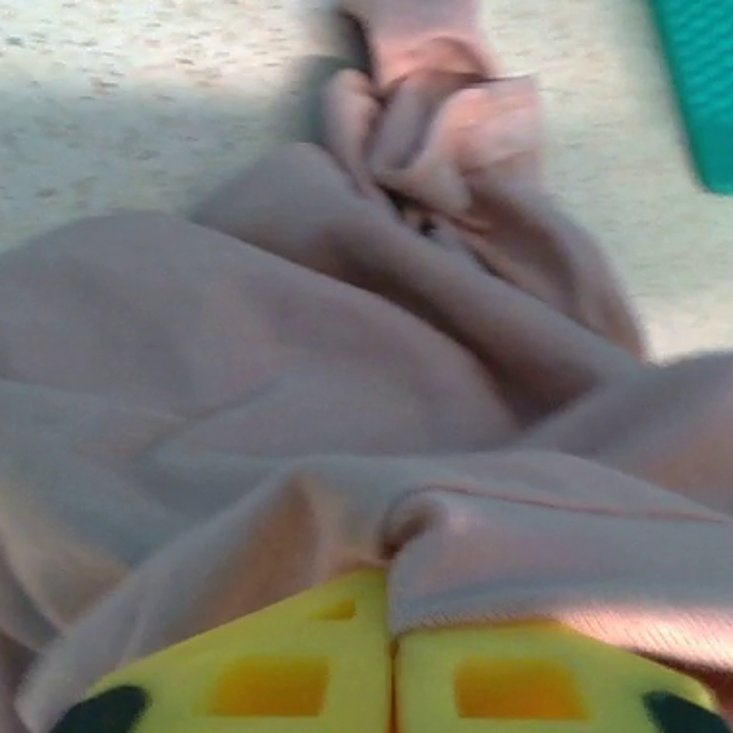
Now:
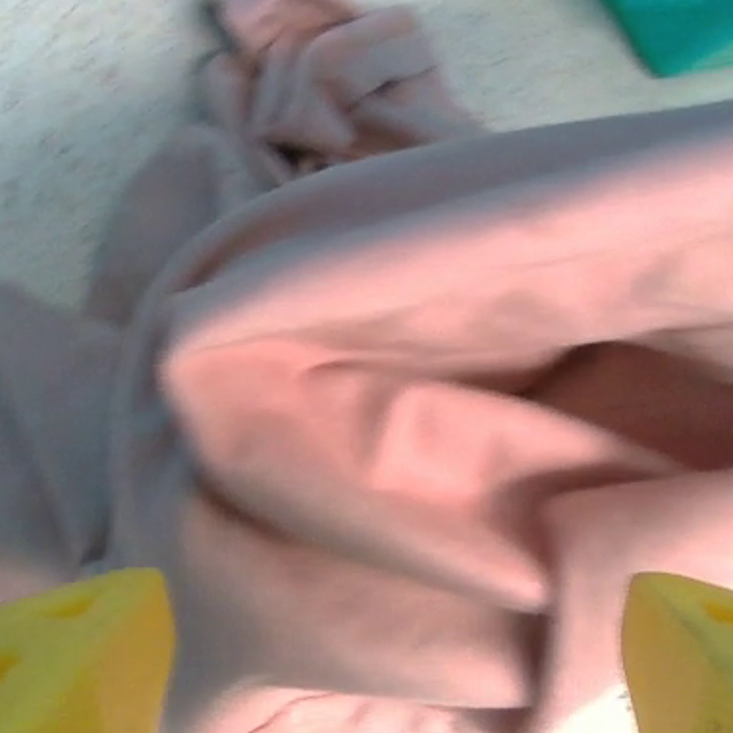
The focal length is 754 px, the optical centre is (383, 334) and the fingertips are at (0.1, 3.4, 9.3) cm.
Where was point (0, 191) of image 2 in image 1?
[71, 192]
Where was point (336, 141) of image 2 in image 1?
[453, 203]
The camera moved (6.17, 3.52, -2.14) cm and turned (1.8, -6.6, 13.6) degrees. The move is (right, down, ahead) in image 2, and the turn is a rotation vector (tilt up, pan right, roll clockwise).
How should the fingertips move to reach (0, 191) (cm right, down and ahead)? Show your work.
Same point in image 1: (71, 192)
Lens distortion: small
Corrected for the turn = (71, 192) rotated by (-1.8, 6.6, -13.6) degrees = (148, 285)
Disparity in x = 148 − 0 = 148 px
Pixels from centre = 148 − 383 = -235 px
Depth = (focal length × move right − pixels from centre × move ahead) ÷ disparity = (754 × 6.17 − (-235) × (-2.14)) ÷ 148 = (4652.18 − 502.9) ÷ 148 = 4149.28 ÷ 148 = 28.0 cm
Right of the camera ≈ -14.4 cm
Down from the camera ≈ -5.4 cm
From the fingertips = (right, down, depth) − fingertips = (-14.4, -5.4, 28.0) − (0.1, 3.4, 9.3) = (-14.5, -8.8, 18.7) cm
Between the fingers? no
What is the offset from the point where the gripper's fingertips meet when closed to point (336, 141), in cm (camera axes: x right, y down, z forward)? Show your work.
Same point in image 1: (453, 203)
Lens distortion: small
Corrected for the turn = (453, 203) rotated by (-1.8, 6.6, -13.6) degrees = (510, 202)
Disparity in x = 510 − 336 = 174 px
Pixels from centre = 510 − 383 = 127 px
Depth = (focal length × move right − pixels from centre × move ahead) ÷ disparity = (754 × 6.17 − 127 × (-2.14)) ÷ 174 = (4652.18 − (-271.78)) ÷ 174 = 4923.96 ÷ 174 = 28.3 cm
Right of the camera = (x − centre x) × depth ÷ focal length = (336 − 383) × 28.3 ÷ 754 = -1.8 cm
Down from the camera = (y − centre y) × depth ÷ focal length = (141 − 334) × 28.3 ÷ 754 = -7.2 cm
From the fingertips = (right, down, depth) − fingertips = (-1.8, -7.2, 28.3) − (0.1, 3.4, 9.3) = (-1.9, -10.6, 19.0) cm
Between the fingers? no
